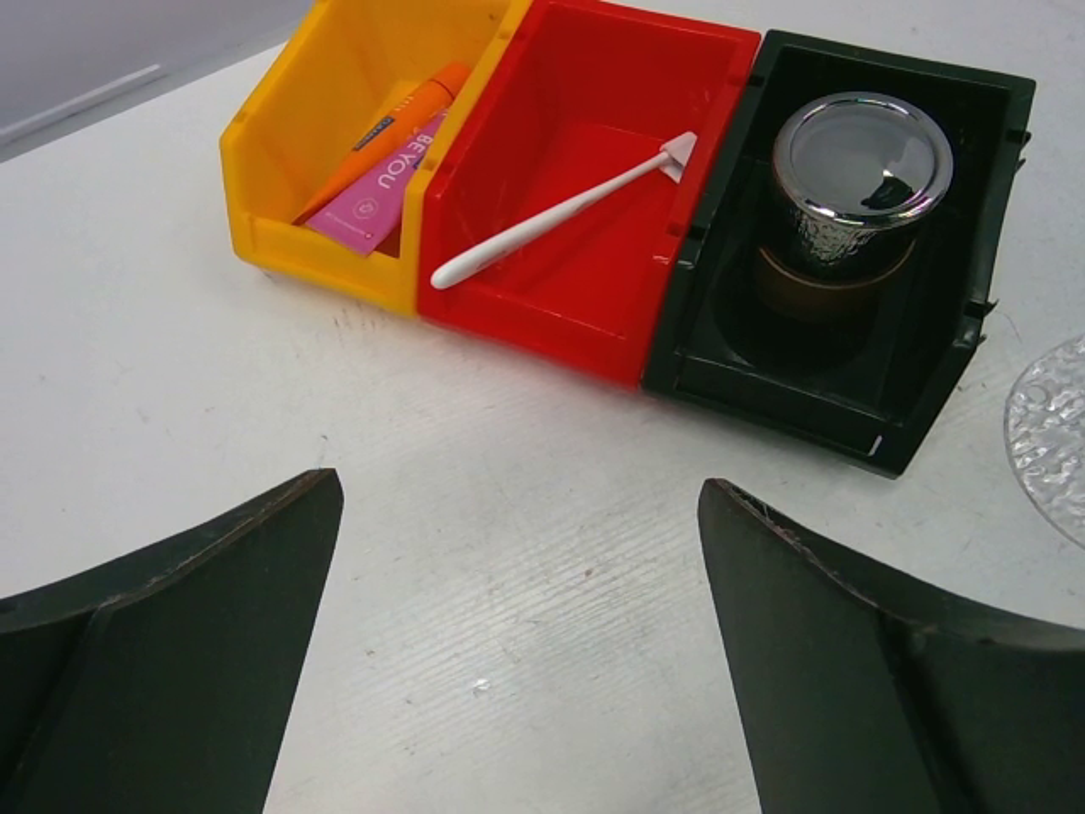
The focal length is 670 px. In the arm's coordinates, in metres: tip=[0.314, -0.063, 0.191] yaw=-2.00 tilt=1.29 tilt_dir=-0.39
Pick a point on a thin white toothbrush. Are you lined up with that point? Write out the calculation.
Thin white toothbrush: pixel (472, 258)
Where the gripper would land, going straight down: (579, 598)
Error right in the picture ≈ -0.046 m
Error up in the picture ≈ 0.151 m
Picture right, in the arm's axes = (cos(yaw), sin(yaw)) = (cos(-2.00), sin(-2.00)) = (-0.416, -0.909)
Picture up, in the arm's axes = (-sin(yaw), cos(yaw)) = (0.909, -0.416)
Move = error right × picture right + error up × picture up = -0.046 × (-0.416, -0.909) + 0.151 × (0.909, -0.416) = (0.156, -0.021) m
Goal = tip + move = (0.314, -0.063) + (0.156, -0.021) = (0.470, -0.084) m
Length of the move = √(0.156² + (-0.021)²) = 0.157 m
Lined up (within 0.02 m)? 0.157 ≥ 0.02, so no
